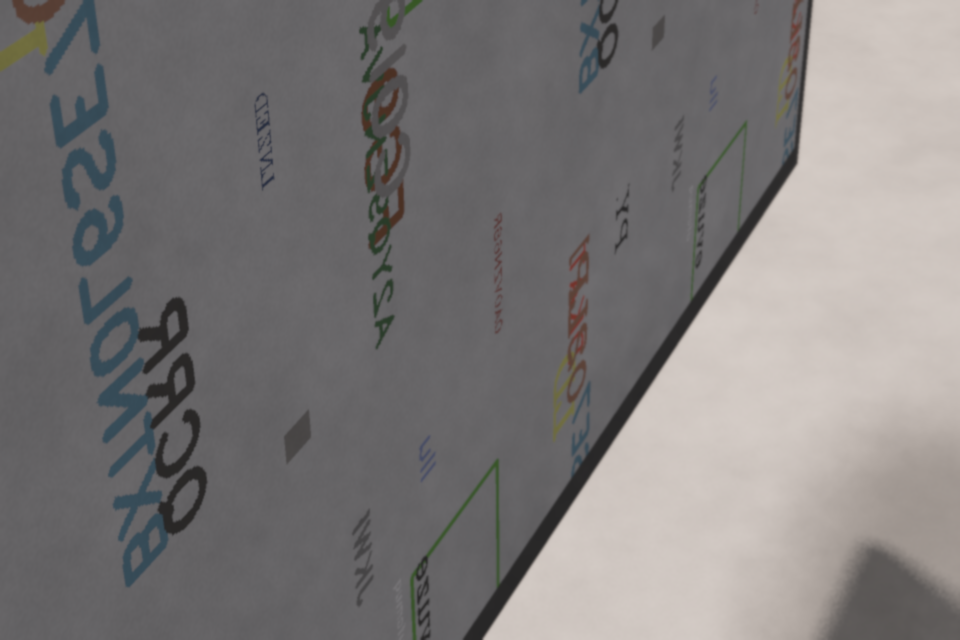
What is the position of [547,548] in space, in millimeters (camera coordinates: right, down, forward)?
(25, 84, 682)

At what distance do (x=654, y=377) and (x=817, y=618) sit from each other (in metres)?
0.15

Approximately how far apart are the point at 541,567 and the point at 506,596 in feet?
0.69

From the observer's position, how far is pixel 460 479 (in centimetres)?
41.3

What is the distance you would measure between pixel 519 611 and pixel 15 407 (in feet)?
1.38

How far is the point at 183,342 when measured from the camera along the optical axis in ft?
0.94

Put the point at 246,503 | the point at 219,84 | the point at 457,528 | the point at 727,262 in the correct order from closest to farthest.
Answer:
1. the point at 219,84
2. the point at 246,503
3. the point at 457,528
4. the point at 727,262

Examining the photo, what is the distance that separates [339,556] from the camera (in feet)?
1.19

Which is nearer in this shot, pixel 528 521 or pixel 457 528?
pixel 457 528

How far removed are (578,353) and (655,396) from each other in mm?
294

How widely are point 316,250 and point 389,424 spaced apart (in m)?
0.06

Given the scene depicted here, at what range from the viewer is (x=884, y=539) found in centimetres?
68.4

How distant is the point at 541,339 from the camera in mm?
442

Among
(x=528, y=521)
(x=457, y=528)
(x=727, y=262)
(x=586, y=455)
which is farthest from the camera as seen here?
(x=727, y=262)

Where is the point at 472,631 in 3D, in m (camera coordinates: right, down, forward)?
(-0.002, 0.075, 0.446)

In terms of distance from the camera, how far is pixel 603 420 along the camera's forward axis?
1.653 ft

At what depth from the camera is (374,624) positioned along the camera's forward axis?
386 millimetres

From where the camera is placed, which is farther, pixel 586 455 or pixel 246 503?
pixel 586 455

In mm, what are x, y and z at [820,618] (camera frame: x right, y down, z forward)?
(119, 104, 650)

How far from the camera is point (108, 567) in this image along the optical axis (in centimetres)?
28.3

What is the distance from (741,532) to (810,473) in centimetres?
4.6

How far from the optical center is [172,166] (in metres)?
0.27
